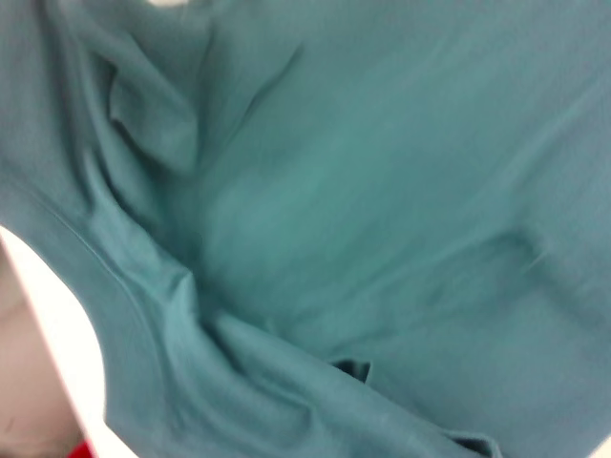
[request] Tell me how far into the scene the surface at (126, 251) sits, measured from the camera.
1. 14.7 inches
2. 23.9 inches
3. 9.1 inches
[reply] 1.
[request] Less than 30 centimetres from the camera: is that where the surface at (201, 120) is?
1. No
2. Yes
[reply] 1.
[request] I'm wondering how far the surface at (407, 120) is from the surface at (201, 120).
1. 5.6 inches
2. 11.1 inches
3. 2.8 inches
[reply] 1.
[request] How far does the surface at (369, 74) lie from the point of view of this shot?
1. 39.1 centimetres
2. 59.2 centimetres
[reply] 1.
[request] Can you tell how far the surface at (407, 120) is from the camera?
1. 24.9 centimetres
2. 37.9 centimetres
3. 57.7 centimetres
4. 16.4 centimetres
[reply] 2.
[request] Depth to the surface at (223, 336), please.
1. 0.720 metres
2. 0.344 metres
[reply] 2.
